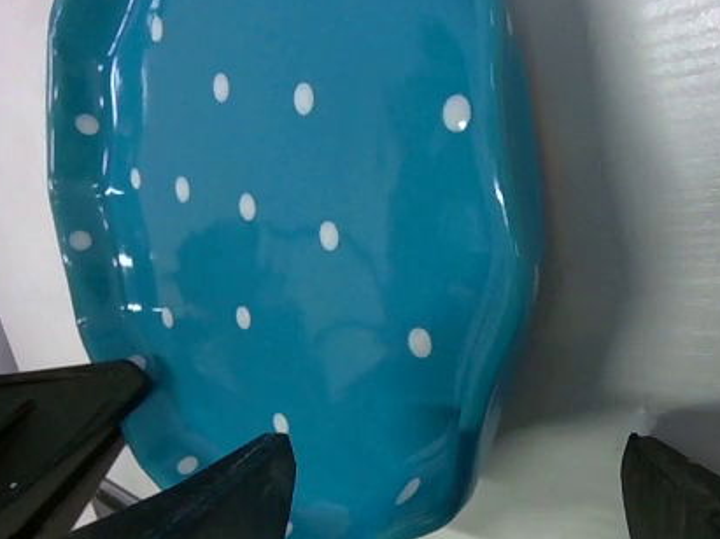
fingertip-to-blue plate located at <295, 168> distance - 3 inches
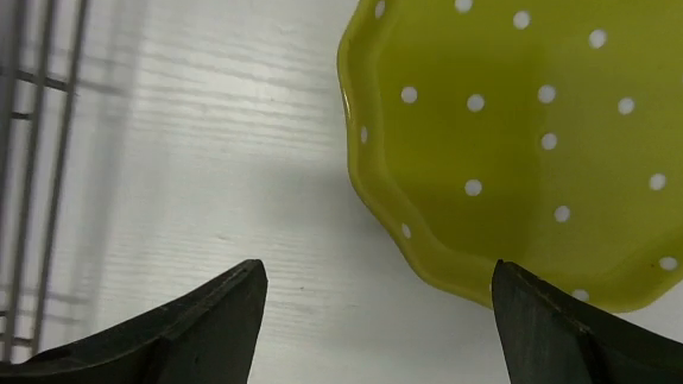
fingertip-to-lime green plate located at <550, 83> distance - 5 inches
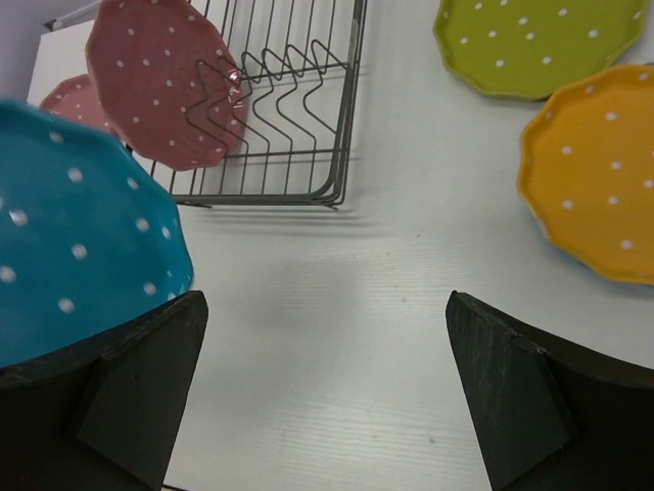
fingertip-to-orange plate located at <587, 168> distance - 12 inches
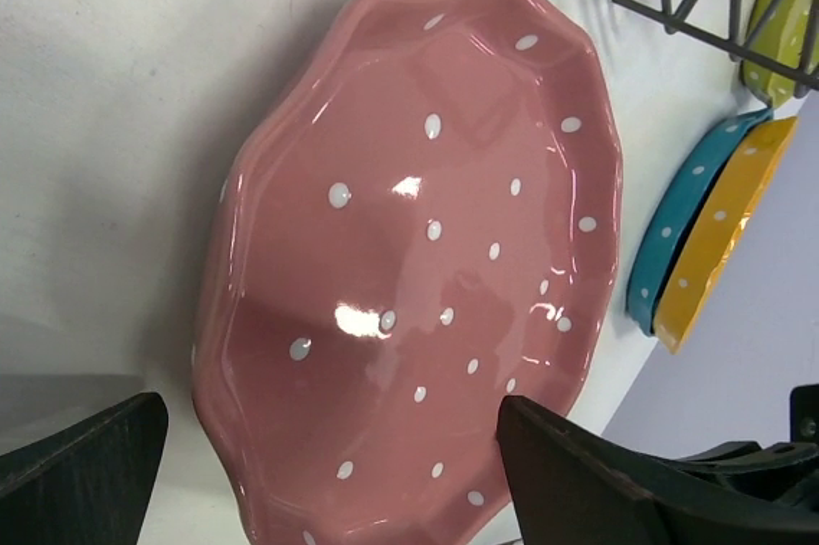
fingertip-to-pink plate located at <413, 252> distance - 3 inches
